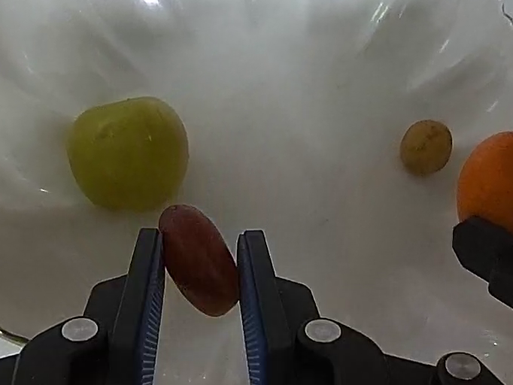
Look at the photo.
Taking the white scalloped bowl at (x=299, y=30) as reference, does the green fruit at (x=128, y=149) lie to the right or left of it in the picture?
a. left b. right
a
In this photo, would you say the white scalloped bowl at (x=299, y=30) is down or up from the green fruit at (x=128, y=149)?
a. down b. up
b
If a person carried the green fruit at (x=128, y=149) to the white scalloped bowl at (x=299, y=30), would they be moving it farther from the camera or closer to the camera?
a. closer b. farther
b
Hey, can you tell me if the green fruit at (x=128, y=149) is wider than 12 cm?
a. No b. Yes
a
